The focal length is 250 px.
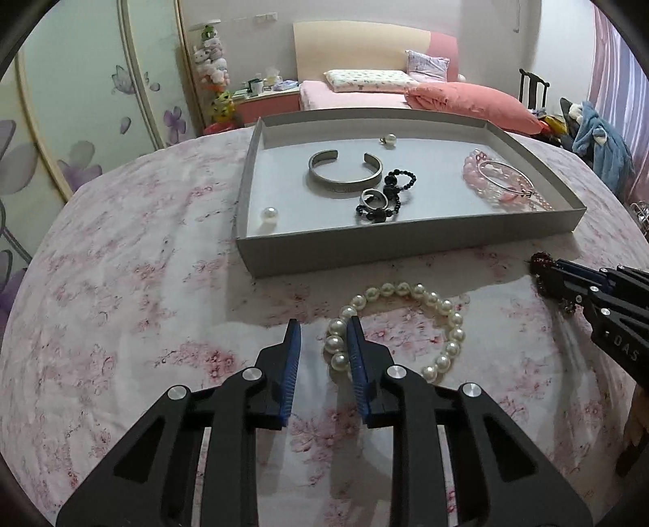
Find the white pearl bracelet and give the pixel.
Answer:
(405, 324)

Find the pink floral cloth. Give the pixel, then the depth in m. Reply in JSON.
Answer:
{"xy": [121, 283], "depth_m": 0.150}

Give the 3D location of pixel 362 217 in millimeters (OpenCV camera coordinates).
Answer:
(28, -33, 177)

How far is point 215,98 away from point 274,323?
2.10m

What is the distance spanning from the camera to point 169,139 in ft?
4.02

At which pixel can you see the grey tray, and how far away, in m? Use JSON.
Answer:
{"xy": [410, 243], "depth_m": 0.142}

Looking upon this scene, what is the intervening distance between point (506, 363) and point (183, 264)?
21.8 centimetres

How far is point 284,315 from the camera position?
134mm

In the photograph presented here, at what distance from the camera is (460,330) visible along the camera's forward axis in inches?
4.64

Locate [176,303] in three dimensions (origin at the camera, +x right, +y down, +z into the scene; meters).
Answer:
(-0.094, 0.026, 0.139)

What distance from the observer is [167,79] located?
108.3 centimetres

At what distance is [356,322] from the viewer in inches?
4.44

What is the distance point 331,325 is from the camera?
126mm

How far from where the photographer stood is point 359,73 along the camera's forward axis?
1.44m

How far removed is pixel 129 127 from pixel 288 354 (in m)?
1.41

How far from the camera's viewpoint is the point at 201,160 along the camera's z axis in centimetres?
26.2

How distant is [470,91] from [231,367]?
1452 millimetres

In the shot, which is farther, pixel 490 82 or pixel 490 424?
pixel 490 82

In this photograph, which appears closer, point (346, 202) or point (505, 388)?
point (505, 388)

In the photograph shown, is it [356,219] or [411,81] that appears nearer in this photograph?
[356,219]

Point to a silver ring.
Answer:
[373, 198]
